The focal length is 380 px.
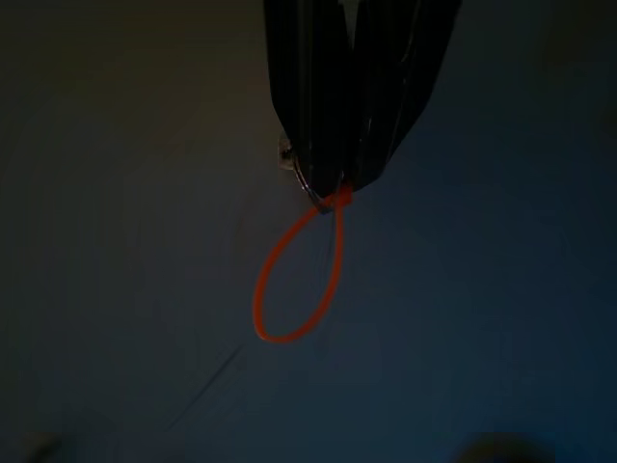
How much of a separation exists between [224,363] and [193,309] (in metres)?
0.024

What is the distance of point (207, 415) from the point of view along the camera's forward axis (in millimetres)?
146

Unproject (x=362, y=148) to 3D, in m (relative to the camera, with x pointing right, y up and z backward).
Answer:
(0.012, 0.018, -0.080)

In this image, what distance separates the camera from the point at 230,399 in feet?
0.481

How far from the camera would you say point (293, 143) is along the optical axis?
3.23 inches

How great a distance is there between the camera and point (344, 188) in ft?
0.305

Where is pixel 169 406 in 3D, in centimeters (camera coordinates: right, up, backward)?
(-5.3, -6.6, -14.6)

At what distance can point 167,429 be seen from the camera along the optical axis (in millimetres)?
144

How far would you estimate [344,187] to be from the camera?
0.093 meters

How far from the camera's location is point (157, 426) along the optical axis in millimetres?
144

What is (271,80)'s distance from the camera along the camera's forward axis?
74 mm

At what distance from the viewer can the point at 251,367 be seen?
0.148 m

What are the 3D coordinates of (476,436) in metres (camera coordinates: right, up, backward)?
(0.066, -0.078, -0.147)

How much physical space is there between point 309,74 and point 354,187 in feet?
0.099
